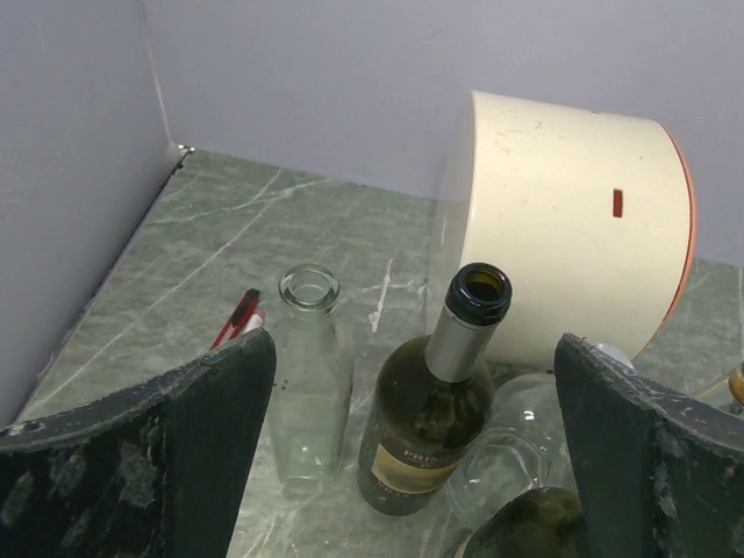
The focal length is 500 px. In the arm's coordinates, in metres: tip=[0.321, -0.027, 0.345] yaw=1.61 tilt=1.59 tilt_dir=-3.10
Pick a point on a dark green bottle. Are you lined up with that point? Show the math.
Dark green bottle: at (433, 395)
Going straight down, the gripper lands: below the picture
Error right in the picture ≈ 0.033 m
Error up in the picture ≈ 0.051 m
Picture right, in the arm's axes = (cos(yaw), sin(yaw)) = (cos(1.61), sin(1.61)) = (-0.039, 0.999)
Picture up, in the arm's axes = (-sin(yaw), cos(yaw)) = (-0.999, -0.039)
Move = error right * picture right + error up * picture up = 0.033 * (-0.039, 0.999) + 0.051 * (-0.999, -0.039) = (-0.052, 0.031) m
Target = tip + move = (0.321, -0.027) + (-0.052, 0.031) = (0.269, 0.004) m
Distance to move = sqrt((-0.052)^2 + 0.031^2) = 0.061 m
Lined up (within 0.02 m)? 0.061 >= 0.02, so no
